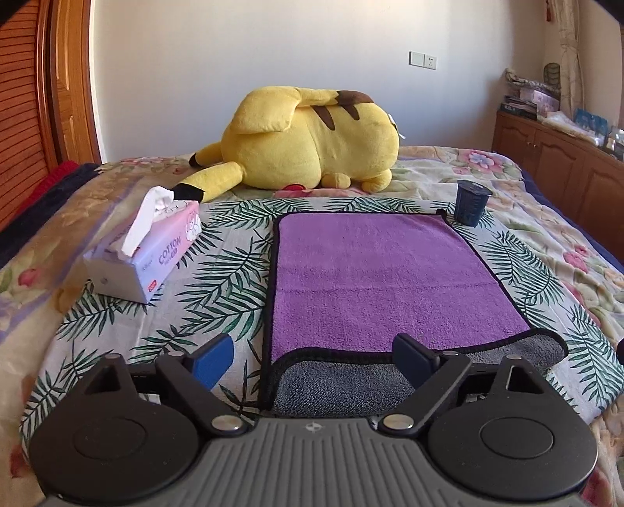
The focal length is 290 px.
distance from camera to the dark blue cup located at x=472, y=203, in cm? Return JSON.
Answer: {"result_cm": 43.4}
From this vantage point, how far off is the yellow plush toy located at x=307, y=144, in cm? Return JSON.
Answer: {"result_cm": 54.5}
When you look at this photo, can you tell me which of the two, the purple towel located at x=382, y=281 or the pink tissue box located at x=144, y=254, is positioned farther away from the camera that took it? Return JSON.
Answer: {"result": "purple towel"}
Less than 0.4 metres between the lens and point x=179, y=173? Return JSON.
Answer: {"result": false}
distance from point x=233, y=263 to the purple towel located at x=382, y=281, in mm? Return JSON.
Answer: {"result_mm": 177}
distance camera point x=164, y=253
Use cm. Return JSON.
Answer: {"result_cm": 29.8}
